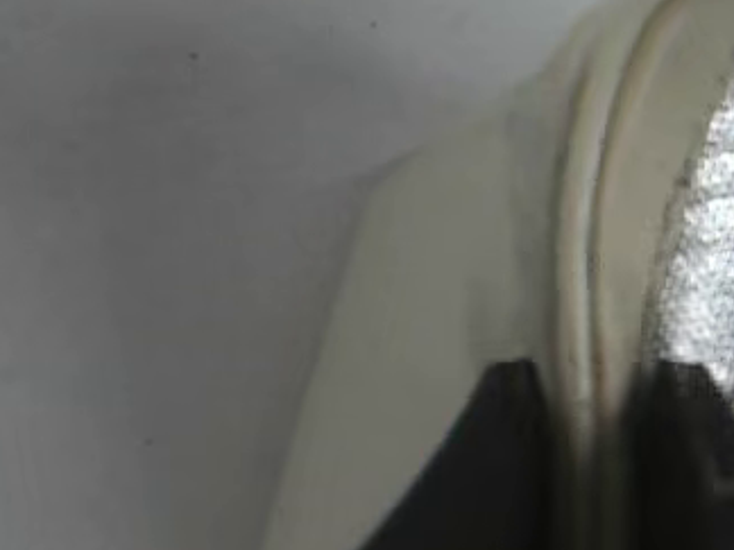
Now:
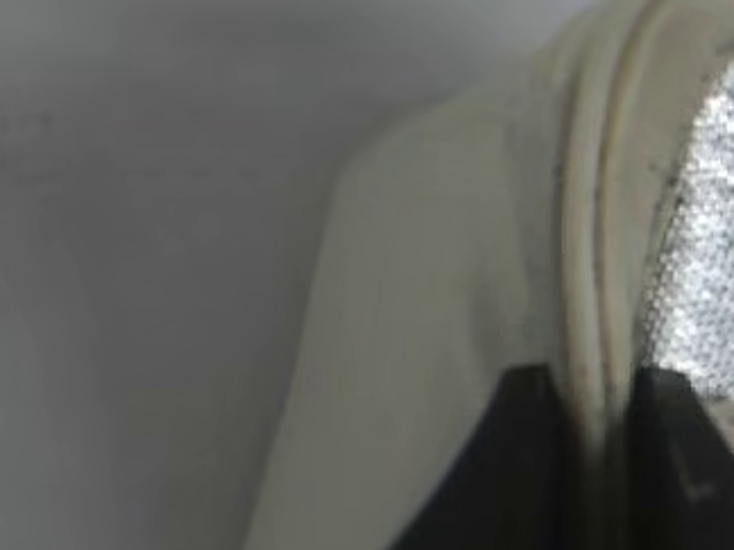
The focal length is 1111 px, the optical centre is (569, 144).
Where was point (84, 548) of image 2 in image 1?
[235, 460]
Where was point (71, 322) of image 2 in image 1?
[261, 229]
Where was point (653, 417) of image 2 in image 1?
on the gripper
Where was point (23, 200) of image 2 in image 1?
[236, 96]
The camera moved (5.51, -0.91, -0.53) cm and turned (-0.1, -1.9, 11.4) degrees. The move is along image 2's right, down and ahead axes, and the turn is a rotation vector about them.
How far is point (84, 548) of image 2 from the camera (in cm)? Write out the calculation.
In image 1: (235, 460)
Lens distortion: small
Corrected for the turn = (235, 460) rotated by (0.1, 1.9, -11.4) degrees = (343, 511)
Shift in x = 343 - 84 = 259 px
Pixels from centre = 343 - 569 = -226 px
Depth = (focal length * move right - pixels from centre * move ahead) / shift = (1111 * 5.51 - (-226) * (-0.53)) / 259 = (6121.61 - 119.78) / 259 = 6001.83 / 259 = 23.2 cm
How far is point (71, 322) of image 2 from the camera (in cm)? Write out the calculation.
In image 1: (261, 229)
Lens distortion: small
Corrected for the turn = (261, 229) rotated by (0.1, 1.9, -11.4) degrees = (323, 281)
Shift in x = 323 - 71 = 252 px
Pixels from centre = 323 - 569 = -246 px
Depth = (focal length * move right - pixels from centre * move ahead) / shift = (1111 * 5.51 - (-246) * (-0.53)) / 252 = (6121.61 - 130.38) / 252 = 5991.23 / 252 = 23.8 cm
